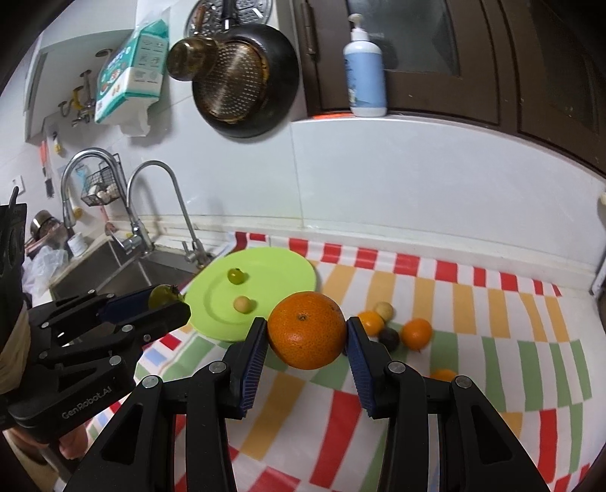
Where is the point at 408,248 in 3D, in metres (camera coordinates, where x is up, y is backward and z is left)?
(0.020, -0.376, -0.177)

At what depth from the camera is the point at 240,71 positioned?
264 mm

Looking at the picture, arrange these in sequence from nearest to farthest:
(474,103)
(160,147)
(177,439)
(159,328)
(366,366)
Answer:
(366,366)
(159,328)
(177,439)
(474,103)
(160,147)

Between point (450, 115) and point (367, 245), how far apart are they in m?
0.285

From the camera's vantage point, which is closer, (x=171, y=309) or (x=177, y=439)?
(x=171, y=309)

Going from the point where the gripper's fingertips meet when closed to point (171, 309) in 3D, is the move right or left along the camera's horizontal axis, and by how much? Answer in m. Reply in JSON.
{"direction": "left", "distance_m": 0.088}

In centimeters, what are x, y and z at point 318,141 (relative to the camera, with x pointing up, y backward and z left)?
(19.3, -34.5, -2.0)

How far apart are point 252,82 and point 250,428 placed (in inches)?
17.94

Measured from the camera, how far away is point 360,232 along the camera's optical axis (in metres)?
0.412

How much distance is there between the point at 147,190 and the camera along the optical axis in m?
0.584

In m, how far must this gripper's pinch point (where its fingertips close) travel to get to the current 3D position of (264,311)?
0.213

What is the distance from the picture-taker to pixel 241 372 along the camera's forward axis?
2.91 inches

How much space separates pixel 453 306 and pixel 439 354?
0.304ft

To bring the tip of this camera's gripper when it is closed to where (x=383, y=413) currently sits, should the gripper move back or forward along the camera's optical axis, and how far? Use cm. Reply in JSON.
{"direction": "back", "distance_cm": 6.8}

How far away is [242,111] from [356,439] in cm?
46.4

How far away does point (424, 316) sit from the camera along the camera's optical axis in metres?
0.292

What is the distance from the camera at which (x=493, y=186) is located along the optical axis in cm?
26.7

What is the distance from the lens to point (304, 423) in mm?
197

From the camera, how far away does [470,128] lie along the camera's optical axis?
0.241 meters

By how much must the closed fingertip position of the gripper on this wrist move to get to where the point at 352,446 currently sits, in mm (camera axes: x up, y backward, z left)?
(-142, -41, -43)

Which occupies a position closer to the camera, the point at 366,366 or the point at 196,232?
the point at 366,366

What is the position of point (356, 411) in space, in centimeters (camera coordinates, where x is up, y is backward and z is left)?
(-15.6, -20.1, -5.1)

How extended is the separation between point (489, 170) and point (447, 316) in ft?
0.770

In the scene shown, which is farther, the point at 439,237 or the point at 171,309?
the point at 439,237

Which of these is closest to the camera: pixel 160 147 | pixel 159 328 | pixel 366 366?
pixel 366 366

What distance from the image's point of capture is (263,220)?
1.583 ft

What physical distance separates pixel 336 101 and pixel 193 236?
39.1 centimetres
